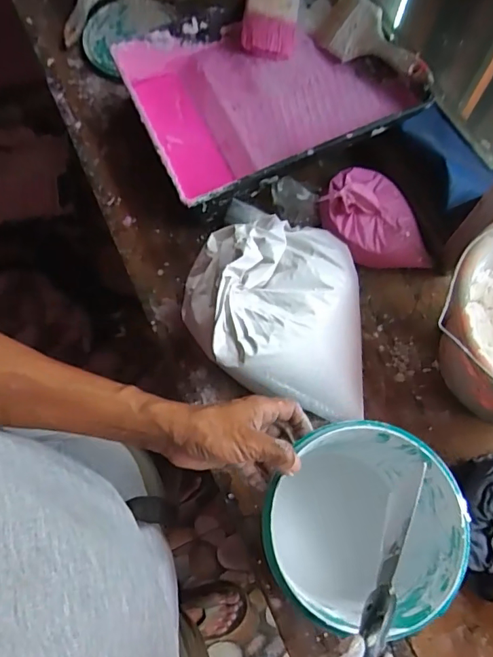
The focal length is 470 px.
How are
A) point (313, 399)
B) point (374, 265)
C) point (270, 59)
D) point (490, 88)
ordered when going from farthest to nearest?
1. point (490, 88)
2. point (270, 59)
3. point (374, 265)
4. point (313, 399)

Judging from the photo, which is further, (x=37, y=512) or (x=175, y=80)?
(x=175, y=80)

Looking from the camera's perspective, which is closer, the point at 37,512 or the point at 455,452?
the point at 37,512

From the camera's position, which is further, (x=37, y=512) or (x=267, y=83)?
(x=267, y=83)

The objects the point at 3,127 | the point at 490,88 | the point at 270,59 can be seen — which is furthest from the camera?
the point at 3,127

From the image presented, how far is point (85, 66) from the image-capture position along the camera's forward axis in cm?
77.1

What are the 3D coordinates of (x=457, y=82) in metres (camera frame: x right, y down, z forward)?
(0.520, -0.604, 1.186)

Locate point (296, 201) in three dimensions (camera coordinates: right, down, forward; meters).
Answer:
(0.071, -0.178, 0.679)

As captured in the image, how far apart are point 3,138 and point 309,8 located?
1.265 meters

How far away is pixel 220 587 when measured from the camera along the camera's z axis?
1.151 metres

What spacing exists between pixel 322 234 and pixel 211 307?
6.60 inches

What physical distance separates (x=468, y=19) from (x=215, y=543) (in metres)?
1.381

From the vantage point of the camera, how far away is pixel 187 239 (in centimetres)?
66.1

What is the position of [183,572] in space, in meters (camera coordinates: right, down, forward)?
(-0.159, 0.619, 1.181)

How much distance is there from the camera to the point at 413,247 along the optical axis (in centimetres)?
63.7

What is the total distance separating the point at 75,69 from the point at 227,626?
119.3 centimetres

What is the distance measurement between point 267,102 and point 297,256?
0.265 meters

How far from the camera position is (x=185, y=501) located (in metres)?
1.225

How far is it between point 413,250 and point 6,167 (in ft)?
4.898

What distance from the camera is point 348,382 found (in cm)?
54.4

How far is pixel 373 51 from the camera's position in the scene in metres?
0.675

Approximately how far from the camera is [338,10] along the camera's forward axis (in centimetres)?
69.7

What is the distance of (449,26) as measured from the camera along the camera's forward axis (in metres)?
1.129
